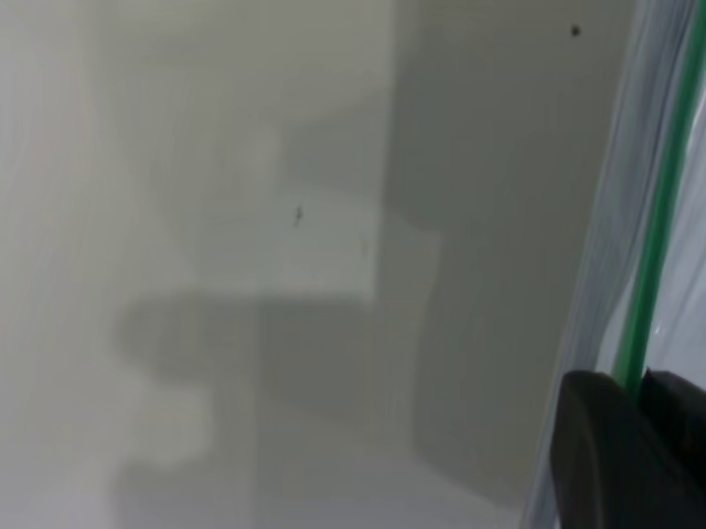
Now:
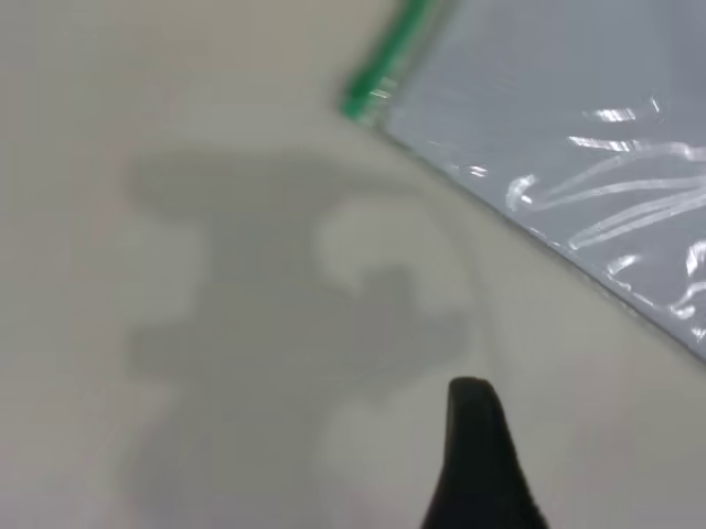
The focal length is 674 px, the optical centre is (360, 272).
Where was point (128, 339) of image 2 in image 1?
out of view
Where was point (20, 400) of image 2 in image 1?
out of view
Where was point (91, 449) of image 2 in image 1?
out of view
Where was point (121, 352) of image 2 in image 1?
out of view
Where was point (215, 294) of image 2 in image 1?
out of view
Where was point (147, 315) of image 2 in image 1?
out of view
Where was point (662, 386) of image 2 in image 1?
out of view
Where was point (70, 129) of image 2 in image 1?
out of view
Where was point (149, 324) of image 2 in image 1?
out of view
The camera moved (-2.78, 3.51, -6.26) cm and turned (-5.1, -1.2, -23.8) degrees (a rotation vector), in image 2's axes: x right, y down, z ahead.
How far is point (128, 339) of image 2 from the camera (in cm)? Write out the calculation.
In image 1: out of view, so can't triangulate
Estimated depth ≈ 32.7 cm
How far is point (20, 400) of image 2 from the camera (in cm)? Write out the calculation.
In image 1: out of view, so can't triangulate
Estimated depth ≈ 32.4 cm
